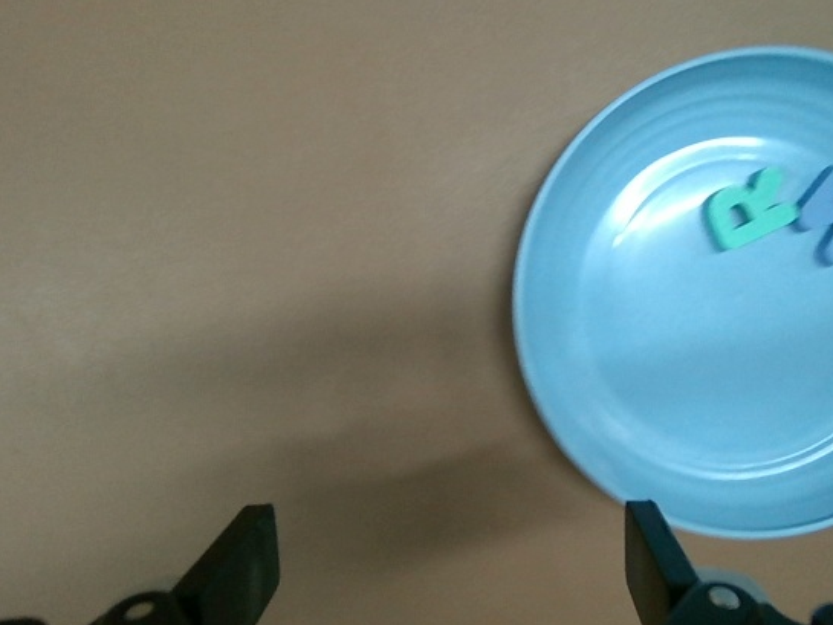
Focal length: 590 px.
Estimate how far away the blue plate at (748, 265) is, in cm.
23.7
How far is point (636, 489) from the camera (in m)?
0.247
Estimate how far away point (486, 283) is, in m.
0.260
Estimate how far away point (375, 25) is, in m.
0.252
